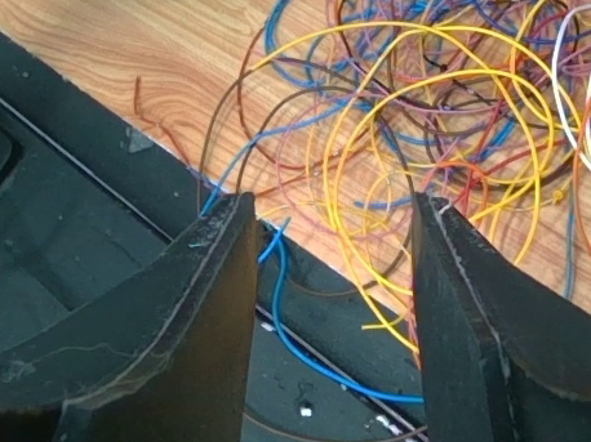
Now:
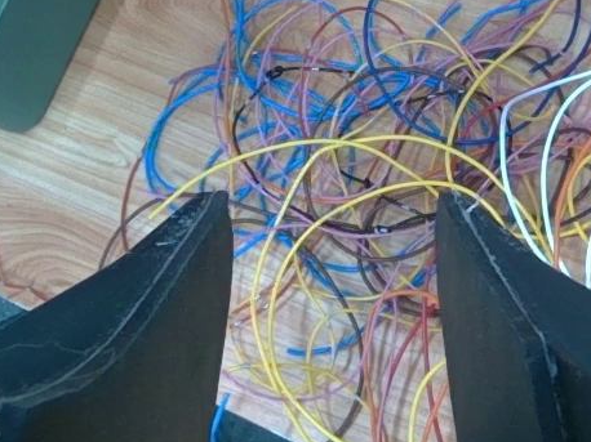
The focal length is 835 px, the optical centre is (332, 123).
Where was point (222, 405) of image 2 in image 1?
[293, 238]
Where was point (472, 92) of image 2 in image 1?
out of view
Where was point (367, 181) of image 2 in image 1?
[444, 66]
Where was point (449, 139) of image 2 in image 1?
[518, 36]
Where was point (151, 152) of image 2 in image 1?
[272, 25]
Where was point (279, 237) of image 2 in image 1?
[359, 104]
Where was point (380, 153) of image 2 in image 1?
[459, 44]
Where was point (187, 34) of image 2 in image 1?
out of view
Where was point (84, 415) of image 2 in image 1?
on the gripper
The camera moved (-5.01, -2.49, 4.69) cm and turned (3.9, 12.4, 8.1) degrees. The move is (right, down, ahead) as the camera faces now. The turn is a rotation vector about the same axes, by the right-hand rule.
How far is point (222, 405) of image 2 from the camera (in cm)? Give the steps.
Match in image 1: (293, 238)
Lens distortion: small
Without the rotation = (293, 238) rotated by (-3.9, -12.4, -8.1) degrees = (128, 319)
Parallax in x = 128 - 222 = -94 px
Pixels from centre = 128 - 332 = -204 px
Depth = (focal length × move right - pixels from centre × move ahead) / parallax = (835 × (-5.01) - (-204) × 4.69) / (-94) = (-4183.35 - (-956.76)) / (-94) = -3226.59 / (-94) = 34.3 cm
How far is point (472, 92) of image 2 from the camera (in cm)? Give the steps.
Match in image 1: out of view, so can't triangulate
Estimated depth ≈ 35.7 cm
